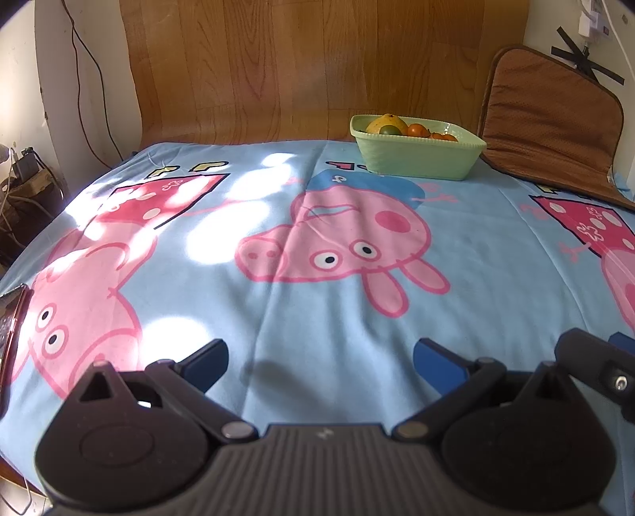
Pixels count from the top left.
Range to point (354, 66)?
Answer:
41.4 cm
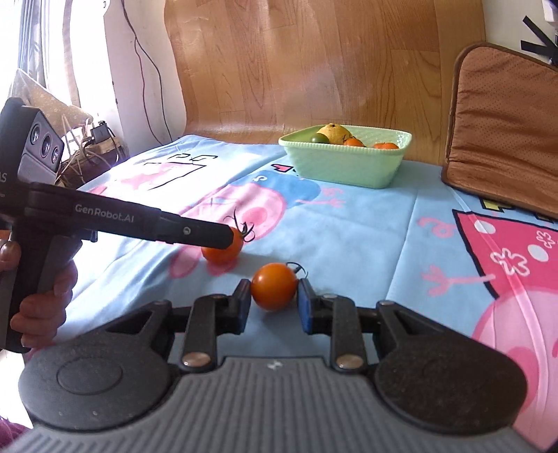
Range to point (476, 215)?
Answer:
22.2 cm
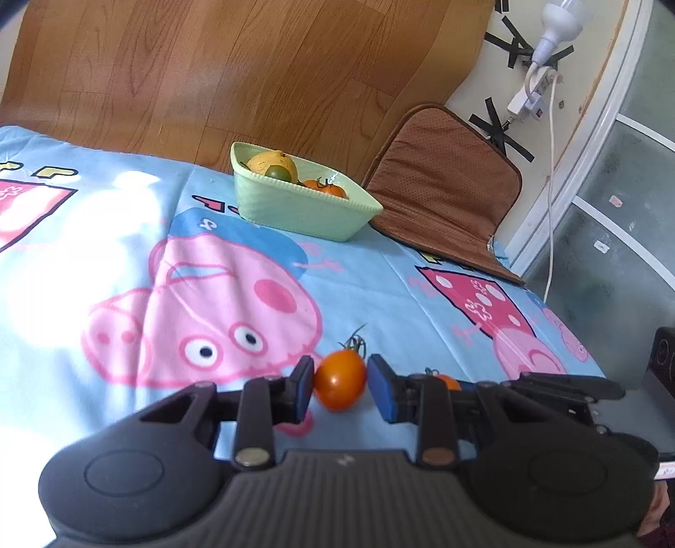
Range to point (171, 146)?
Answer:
37.7 cm
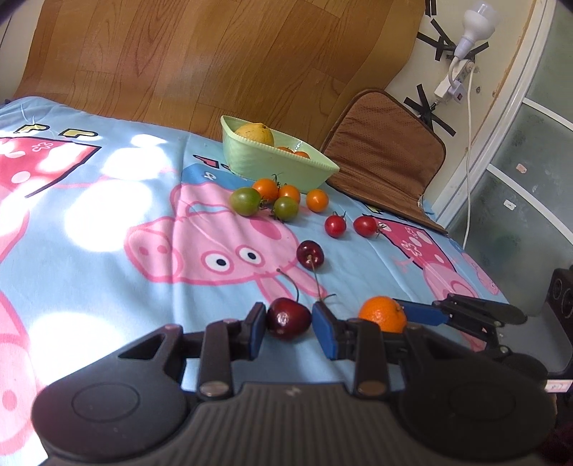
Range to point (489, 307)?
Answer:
19.5 cm
